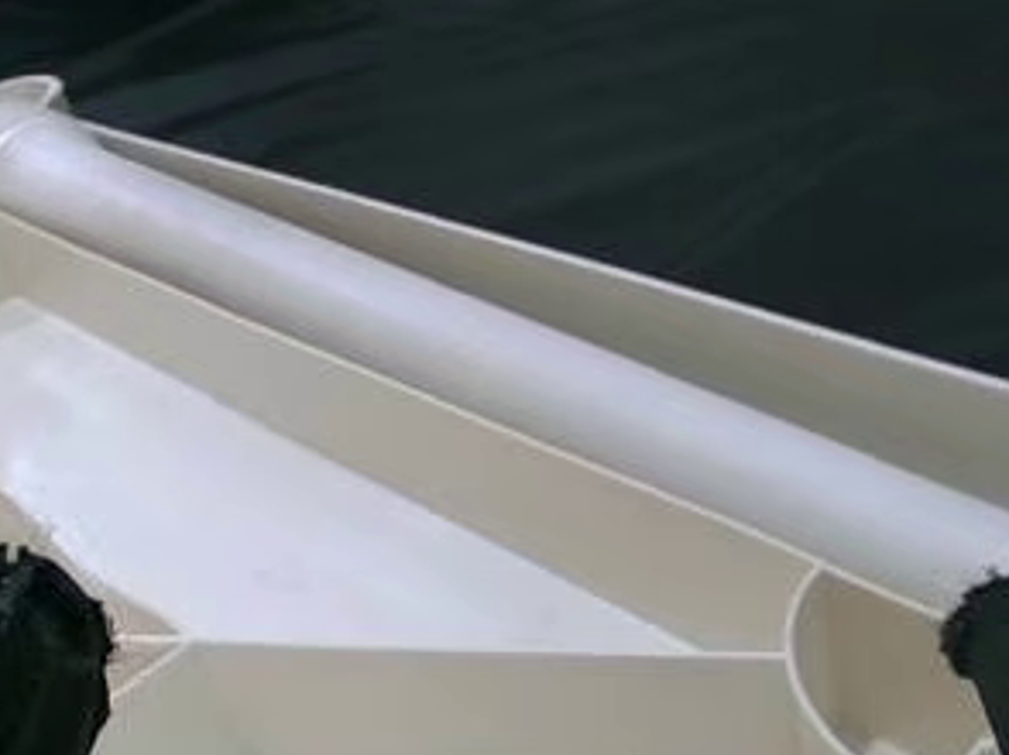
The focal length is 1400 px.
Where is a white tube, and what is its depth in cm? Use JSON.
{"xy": [873, 519], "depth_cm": 22.6}
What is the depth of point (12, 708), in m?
0.087
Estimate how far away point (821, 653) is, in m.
0.208
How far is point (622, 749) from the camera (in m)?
0.220
